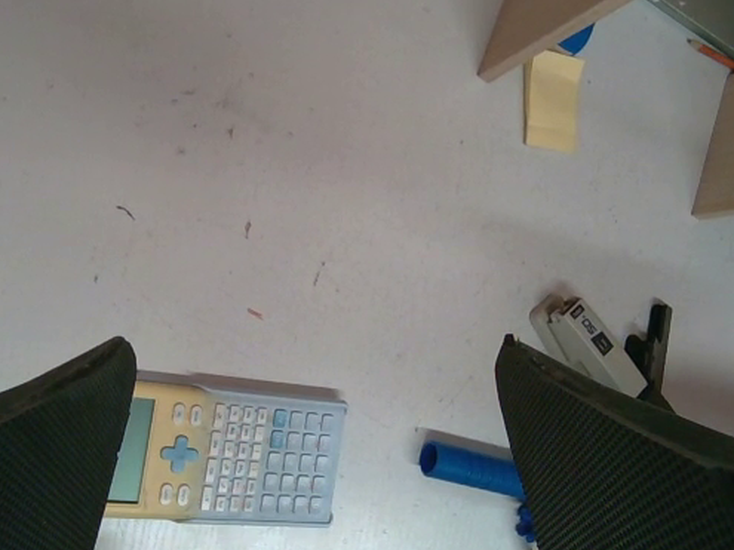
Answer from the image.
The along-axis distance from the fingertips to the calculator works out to 6.2 centimetres.
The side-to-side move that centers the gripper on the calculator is 6.0 centimetres left.
